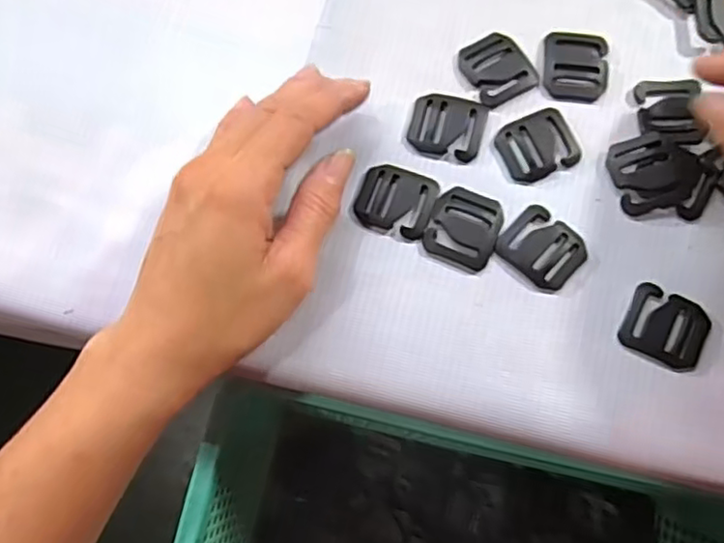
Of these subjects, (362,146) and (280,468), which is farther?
(280,468)

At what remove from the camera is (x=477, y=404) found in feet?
0.923

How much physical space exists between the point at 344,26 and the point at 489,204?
118 mm

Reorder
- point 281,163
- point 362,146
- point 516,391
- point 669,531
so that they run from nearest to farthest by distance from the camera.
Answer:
point 281,163, point 516,391, point 362,146, point 669,531

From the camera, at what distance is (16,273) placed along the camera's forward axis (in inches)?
11.67

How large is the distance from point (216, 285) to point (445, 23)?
18.3 cm

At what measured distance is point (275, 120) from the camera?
25.7 centimetres

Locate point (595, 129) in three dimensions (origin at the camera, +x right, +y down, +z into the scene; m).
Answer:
(0.111, -0.067, 0.307)

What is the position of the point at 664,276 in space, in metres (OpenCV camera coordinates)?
(0.134, 0.002, 0.287)

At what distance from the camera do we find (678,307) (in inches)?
11.04

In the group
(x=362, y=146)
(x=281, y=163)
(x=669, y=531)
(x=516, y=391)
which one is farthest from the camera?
(x=669, y=531)

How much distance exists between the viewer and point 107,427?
9.30 inches

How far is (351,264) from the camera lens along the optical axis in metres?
0.294

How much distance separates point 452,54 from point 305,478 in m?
0.270

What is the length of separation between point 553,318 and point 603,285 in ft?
0.089

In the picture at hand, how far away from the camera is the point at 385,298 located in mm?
290

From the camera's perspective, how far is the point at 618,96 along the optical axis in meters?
0.311

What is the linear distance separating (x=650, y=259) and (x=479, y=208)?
7.9 cm

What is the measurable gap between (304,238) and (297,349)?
55mm

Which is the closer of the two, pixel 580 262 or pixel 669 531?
pixel 580 262

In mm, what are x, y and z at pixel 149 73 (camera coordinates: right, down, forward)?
(-109, -101, 332)

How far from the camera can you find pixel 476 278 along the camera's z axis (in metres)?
0.290

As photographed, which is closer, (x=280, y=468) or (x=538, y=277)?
(x=538, y=277)
